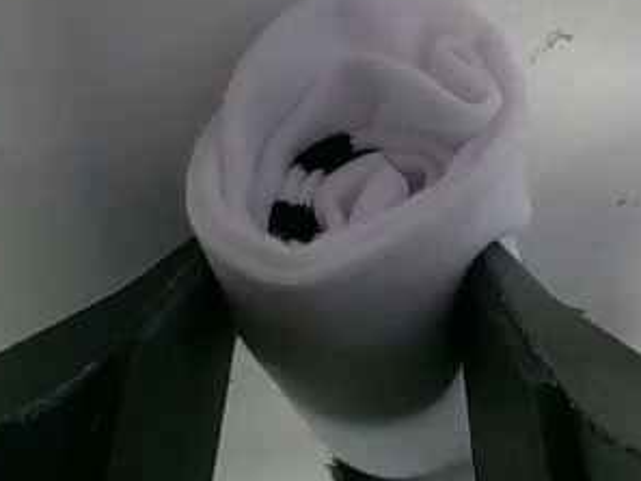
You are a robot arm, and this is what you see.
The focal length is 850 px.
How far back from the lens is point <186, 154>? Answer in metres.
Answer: Depth: 0.141 m.
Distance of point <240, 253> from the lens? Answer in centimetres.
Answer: Roughly 11.9 cm from the viewpoint.
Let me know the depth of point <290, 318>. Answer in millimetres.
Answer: Around 123 mm.
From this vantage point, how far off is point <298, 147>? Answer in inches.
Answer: It's 5.3 in away.
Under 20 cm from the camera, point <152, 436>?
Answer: yes
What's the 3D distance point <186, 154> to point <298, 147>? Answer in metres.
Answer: Best guess: 0.020 m.
